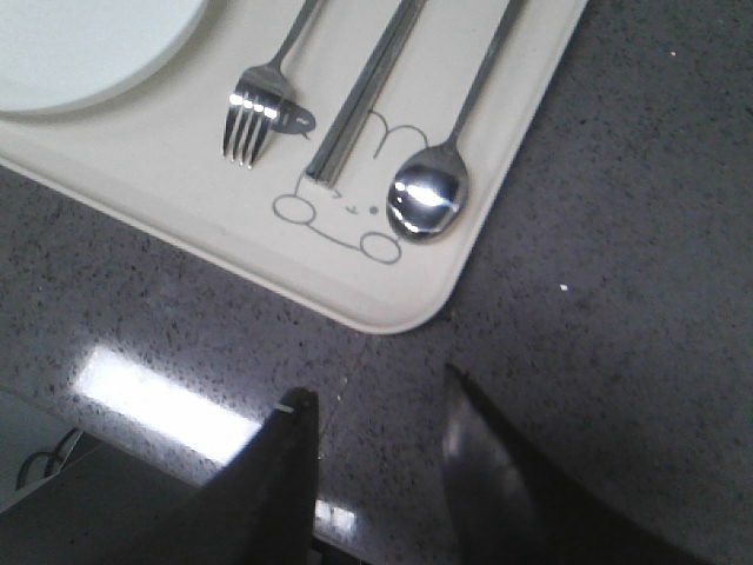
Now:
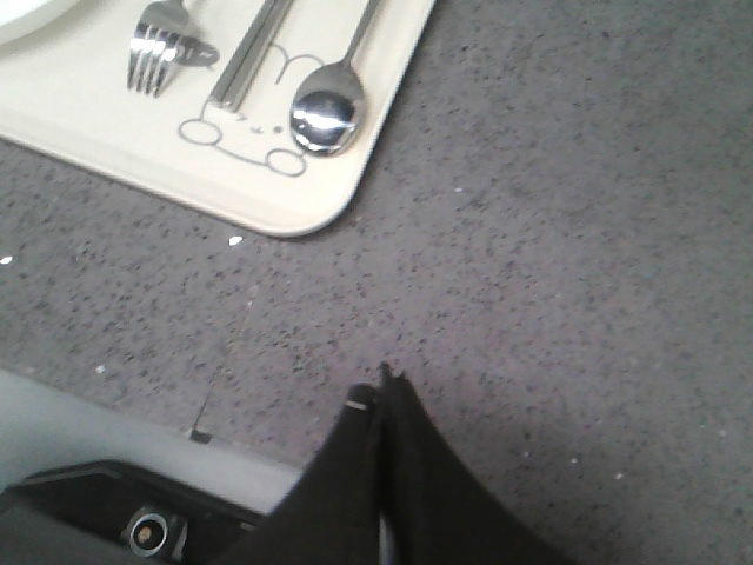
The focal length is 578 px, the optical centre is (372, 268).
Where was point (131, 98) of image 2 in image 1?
[226, 166]
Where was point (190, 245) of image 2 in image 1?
[281, 330]
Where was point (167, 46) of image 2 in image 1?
[264, 111]
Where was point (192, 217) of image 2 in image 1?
[284, 300]
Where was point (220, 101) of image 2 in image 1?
[316, 178]
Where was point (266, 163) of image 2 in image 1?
[360, 247]
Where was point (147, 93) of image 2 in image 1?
[243, 162]
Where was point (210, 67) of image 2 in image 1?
[305, 136]
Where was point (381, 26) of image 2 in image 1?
[492, 92]
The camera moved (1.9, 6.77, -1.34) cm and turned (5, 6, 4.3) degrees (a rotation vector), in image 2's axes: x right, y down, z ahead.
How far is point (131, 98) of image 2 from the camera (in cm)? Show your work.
Same point in image 1: (226, 166)
Lens distortion: small
With the camera's turn undone = (226, 166) rotated by (-5, -6, -4.3) degrees = (156, 229)
Disparity in y = 229 - 98 = 131 px
Pixels from centre = 229 - 268 = -39 px
Depth = (focal length * move down - pixels from centre * move ahead) / disparity = (578 * 6.77 - (-39) * (-1.34)) / 131 = (3913.06 - 52.26) / 131 = 3860.8 / 131 = 29.5 cm
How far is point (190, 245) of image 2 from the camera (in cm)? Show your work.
Same point in image 1: (281, 330)
Lens distortion: small
With the camera's turn undone = (281, 330) rotated by (-5, -6, -4.3) degrees = (223, 393)
Disparity in y = 393 - 245 = 148 px
Pixels from centre = 393 - 268 = 125 px
Depth = (focal length * move down - pixels from centre * move ahead) / disparity = (578 * 6.77 - 125 * (-1.34)) / 148 = (3913.06 - (-167.5)) / 148 = 4080.56 / 148 = 27.6 cm
